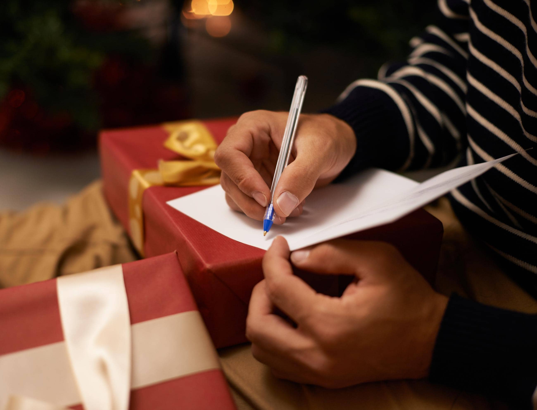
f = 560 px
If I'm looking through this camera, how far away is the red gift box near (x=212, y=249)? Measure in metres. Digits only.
0.374
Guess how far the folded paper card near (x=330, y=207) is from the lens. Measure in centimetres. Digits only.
42.9
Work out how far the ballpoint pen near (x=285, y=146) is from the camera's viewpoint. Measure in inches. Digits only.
16.4
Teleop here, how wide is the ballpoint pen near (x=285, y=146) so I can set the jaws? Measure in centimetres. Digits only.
0.8
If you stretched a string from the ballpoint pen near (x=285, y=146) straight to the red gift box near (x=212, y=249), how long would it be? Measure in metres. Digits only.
0.098
